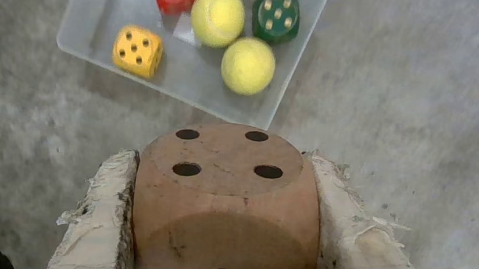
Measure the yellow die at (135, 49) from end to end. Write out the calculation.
Actual size ≈ 5.7 cm
Endpoints: (115, 41), (160, 59)
Size in the image = √((160 - 115)² + (59 - 41)²) = 48 px
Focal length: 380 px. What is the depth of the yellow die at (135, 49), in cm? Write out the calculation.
Depth = focal length × actual size / size in the image = 380 × 5.7 / 48 = 45.1 cm
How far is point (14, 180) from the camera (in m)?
0.528
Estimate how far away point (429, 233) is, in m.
0.508
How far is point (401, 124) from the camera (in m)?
0.486
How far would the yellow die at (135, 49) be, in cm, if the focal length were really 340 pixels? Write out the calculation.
Depth = focal length × actual size / size in the image = 340 × 5.7 / 48 = 40.4 cm
